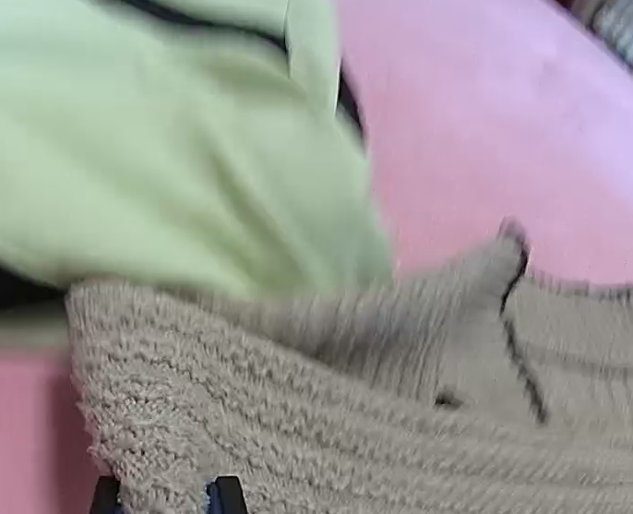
[request] point (43, 262) further from lens than point (455, 283)
[reply] no
[request] Work out how far point (110, 228) is from the camera's viewpoint. Roughly is fine.
[reply] about 16 centimeters
[request] Looking at this photo, what's the depth of point (45, 277)? Roughly is fine.
[reply] about 15 centimeters
[request] Could you estimate how far point (309, 128) is from the camera? Roughly is fine.
[reply] about 21 centimeters
